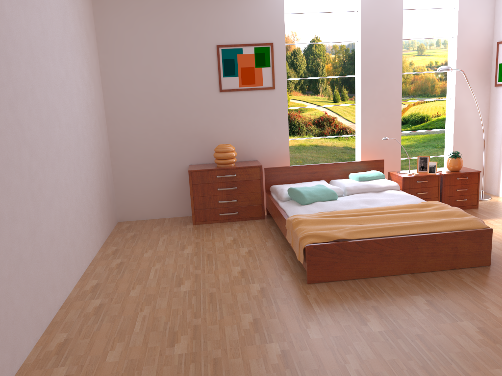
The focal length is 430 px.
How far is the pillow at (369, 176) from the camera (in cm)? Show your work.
Endpoints: (348, 178), (383, 173)
Real size ≈ 39.3 cm
Apparent size = √((383 - 348)² + (178 - 173)²) = 35 px
Distance from the camera = focal length × real size / apparent size = 430 × 39.3 / 35 = 482.8 cm
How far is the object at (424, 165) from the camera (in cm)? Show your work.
Endpoints: (423, 156), (423, 173)
Real size ≈ 19.8 cm
Apparent size = 173 - 156 = 17 px
Distance from the camera = focal length × real size / apparent size = 430 × 19.8 / 17 = 500.8 cm
